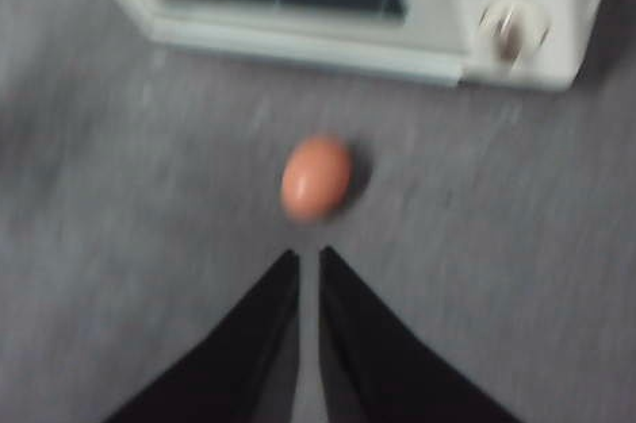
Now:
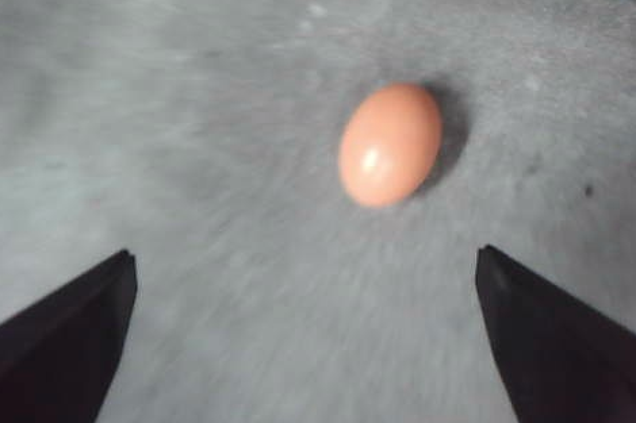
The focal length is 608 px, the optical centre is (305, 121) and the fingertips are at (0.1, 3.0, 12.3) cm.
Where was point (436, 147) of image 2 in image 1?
[347, 181]
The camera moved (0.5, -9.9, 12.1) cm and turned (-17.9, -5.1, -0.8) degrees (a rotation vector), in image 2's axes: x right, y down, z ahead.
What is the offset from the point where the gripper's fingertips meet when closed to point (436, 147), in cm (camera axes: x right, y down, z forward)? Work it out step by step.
Match in image 1: (347, 181)
Lens distortion: small
Corrected for the turn = (347, 181) rotated by (17.9, 5.1, 0.8) degrees = (404, -11)
Disparity in y = -11 - 147 = -158 px
Pixels from centre = -11 - 121 = -132 px
Depth = (focal length × move down - pixels from centre × move ahead) / disparity = (608 × (-9.9) - (-132) × 12.1) / (-158) = (-6019.2 - (-1597.2)) / (-158) = -4422 / (-158) = 28.0 cm
Right of the camera = (x - centre x) × depth / focal length = (436 - 305) × 28.0 / 608 = 6.0 cm
Down from the camera = (y - centre y) × depth / focal length = (147 - 121) × 28.0 / 608 = 1.2 cm
Offset = (right, down, depth) - fingertips = (6.0, 1.2, 28.0) - (0.1, 3.0, 12.3) = (5.9, -1.8, 15.7) cm
Between the fingers? no
